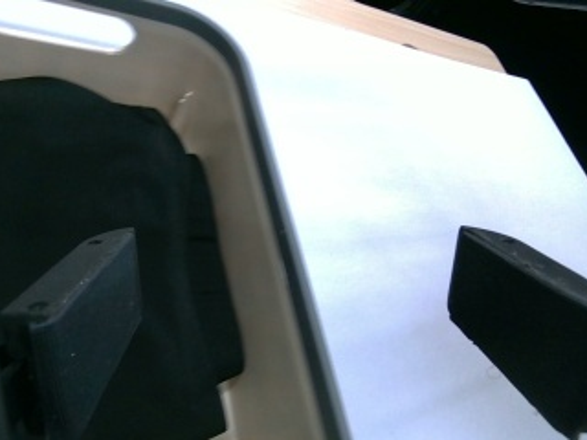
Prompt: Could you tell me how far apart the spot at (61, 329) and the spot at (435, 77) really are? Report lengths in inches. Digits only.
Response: 22.2

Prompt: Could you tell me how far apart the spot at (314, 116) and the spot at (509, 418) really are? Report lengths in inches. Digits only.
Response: 11.8

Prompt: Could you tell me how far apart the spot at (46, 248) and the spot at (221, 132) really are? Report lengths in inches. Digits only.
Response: 4.4

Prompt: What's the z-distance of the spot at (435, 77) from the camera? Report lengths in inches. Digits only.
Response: 21.1

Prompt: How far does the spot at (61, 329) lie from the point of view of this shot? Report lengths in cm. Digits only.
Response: 5.9

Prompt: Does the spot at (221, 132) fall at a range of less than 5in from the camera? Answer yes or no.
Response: No

